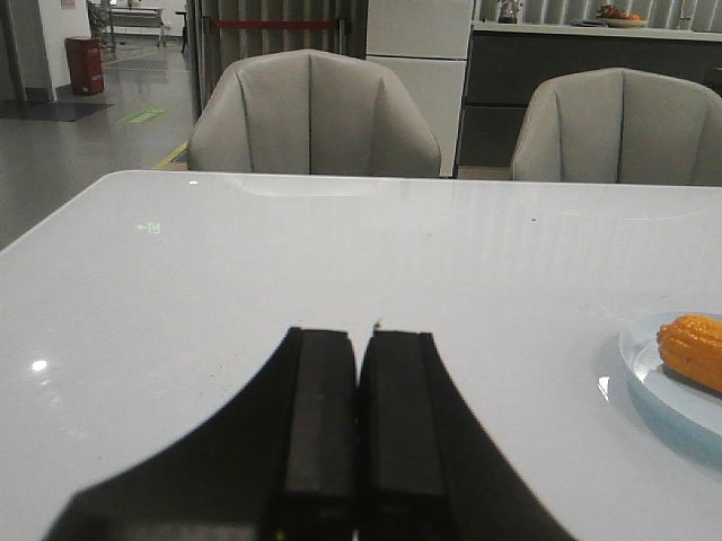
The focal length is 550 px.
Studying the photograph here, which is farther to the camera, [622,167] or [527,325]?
[622,167]

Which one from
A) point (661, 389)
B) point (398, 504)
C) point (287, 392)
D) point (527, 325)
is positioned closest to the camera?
point (398, 504)

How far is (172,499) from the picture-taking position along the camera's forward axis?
0.06 m

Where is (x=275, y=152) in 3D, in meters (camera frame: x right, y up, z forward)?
(-0.178, 0.191, 1.141)

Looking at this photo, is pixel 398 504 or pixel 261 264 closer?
pixel 398 504

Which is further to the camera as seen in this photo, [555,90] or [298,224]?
[555,90]

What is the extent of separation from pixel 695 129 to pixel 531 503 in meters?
1.18

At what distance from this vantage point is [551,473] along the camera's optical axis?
0.34 metres

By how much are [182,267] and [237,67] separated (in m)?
0.67

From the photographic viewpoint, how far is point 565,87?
1.08 metres

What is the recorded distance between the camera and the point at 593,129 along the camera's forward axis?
1084mm

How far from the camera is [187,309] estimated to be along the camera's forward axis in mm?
499

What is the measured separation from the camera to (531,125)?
104.6 cm

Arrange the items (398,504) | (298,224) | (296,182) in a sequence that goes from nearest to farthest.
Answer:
1. (398,504)
2. (298,224)
3. (296,182)

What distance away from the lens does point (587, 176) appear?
1086mm

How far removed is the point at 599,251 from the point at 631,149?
0.54m

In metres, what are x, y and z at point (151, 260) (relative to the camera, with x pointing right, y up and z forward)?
(-0.222, -0.016, 0.586)

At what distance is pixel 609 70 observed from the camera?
1116 millimetres

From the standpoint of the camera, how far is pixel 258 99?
1.12m

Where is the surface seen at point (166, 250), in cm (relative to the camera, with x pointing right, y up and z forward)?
(-21.5, -0.6, 61.1)

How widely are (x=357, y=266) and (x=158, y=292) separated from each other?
0.20 meters

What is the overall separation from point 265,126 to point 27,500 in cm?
90.7

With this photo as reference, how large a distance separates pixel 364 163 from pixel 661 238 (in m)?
0.60
